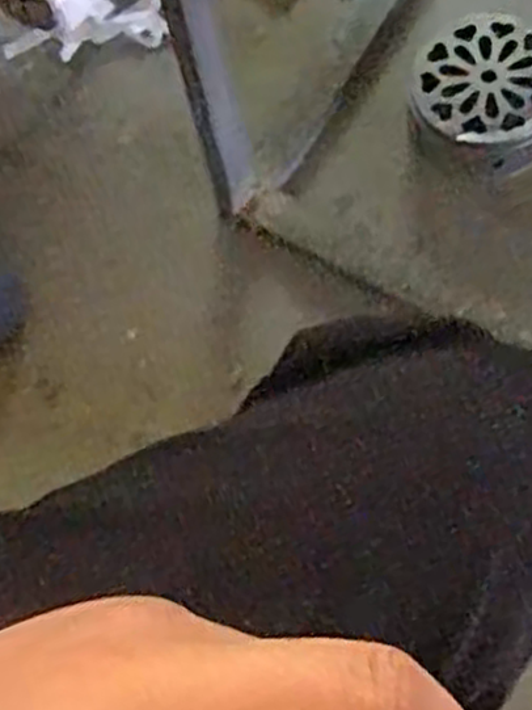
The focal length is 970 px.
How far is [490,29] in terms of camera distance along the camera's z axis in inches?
34.15

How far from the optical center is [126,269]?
88.6 cm

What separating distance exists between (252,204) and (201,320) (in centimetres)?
11.5

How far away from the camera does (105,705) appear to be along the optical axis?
5.88 inches

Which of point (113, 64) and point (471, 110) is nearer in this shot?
point (471, 110)

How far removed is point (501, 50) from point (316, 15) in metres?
0.20

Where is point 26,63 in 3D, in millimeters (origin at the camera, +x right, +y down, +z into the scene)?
(-234, -287, 969)

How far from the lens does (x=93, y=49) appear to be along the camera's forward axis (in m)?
0.95

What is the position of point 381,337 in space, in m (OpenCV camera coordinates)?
(0.048, -0.007, 0.392)

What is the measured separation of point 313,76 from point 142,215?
0.21 meters

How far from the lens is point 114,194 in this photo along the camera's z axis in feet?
2.98

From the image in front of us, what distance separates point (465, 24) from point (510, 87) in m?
0.08

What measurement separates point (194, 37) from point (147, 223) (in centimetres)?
23.7

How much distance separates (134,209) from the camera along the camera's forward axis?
2.964 feet

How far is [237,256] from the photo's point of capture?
2.868 ft

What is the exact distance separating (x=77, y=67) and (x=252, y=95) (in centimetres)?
17.3

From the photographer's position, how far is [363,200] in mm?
866

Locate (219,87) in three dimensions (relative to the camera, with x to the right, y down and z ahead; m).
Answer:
(-0.035, -0.204, 0.743)

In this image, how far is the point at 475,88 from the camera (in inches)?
33.60
